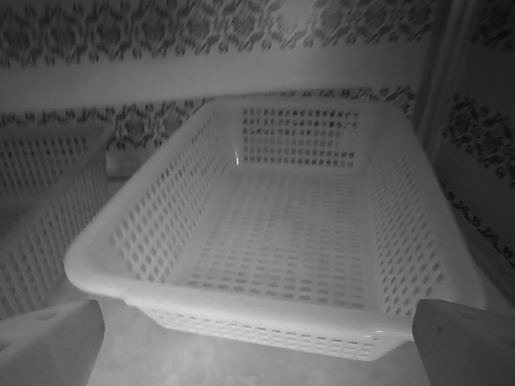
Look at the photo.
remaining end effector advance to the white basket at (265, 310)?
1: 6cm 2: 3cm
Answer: 1
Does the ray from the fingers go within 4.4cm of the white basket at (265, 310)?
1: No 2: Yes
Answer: 1
